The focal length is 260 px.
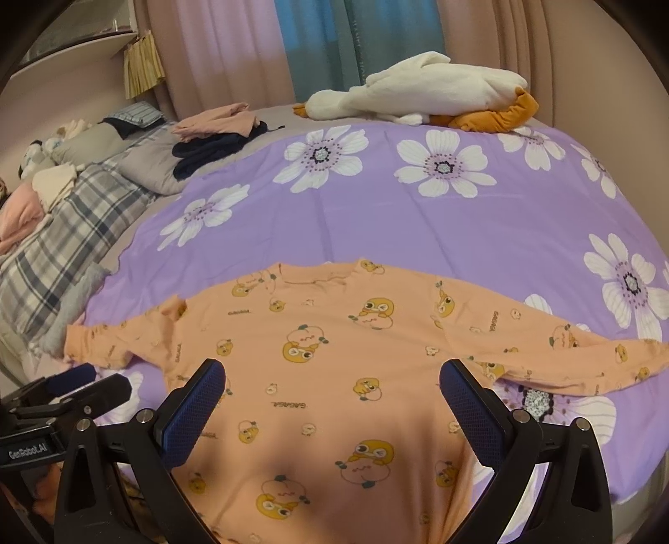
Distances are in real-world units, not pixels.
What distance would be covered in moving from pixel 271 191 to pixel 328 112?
45.8 cm

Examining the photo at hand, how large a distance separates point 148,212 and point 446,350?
3.058 ft

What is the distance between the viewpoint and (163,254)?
0.473 metres

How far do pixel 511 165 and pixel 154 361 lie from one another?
30.61 inches

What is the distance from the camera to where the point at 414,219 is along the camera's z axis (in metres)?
0.391

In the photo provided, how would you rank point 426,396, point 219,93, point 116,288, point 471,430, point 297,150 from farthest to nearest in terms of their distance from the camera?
point 219,93 > point 297,150 > point 116,288 > point 426,396 > point 471,430

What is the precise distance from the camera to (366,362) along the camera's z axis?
0.777 feet

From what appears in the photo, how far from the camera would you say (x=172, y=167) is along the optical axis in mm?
730

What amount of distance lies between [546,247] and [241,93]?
1.566 m

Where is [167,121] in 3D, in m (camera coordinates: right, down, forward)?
(-0.919, -0.912, 0.983)

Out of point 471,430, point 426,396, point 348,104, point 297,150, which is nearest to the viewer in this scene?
point 471,430

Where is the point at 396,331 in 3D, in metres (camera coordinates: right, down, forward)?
(0.063, 0.045, 0.253)

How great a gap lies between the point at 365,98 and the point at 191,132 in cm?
55.0

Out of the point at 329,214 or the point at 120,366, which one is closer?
the point at 120,366

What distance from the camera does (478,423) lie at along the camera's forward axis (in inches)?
2.76

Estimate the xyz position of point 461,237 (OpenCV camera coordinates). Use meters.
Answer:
(0.189, -0.075, 0.345)

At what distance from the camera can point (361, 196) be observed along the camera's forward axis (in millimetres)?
464

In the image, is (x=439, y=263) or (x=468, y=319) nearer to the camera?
(x=468, y=319)

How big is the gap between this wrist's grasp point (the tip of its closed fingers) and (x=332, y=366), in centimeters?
11.9

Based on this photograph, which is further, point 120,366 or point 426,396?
point 120,366

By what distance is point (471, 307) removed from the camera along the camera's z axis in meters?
0.259

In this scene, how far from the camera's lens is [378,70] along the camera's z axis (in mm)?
948

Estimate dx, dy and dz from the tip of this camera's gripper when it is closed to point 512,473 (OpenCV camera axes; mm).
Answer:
(44, 11, -89)

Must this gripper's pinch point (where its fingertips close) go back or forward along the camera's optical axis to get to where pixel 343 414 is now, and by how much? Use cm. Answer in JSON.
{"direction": "forward", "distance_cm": 7.9}

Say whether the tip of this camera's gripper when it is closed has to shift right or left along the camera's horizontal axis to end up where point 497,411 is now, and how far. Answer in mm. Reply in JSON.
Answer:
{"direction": "right", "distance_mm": 53}

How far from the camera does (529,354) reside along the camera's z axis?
201mm

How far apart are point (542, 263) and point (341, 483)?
37.2cm
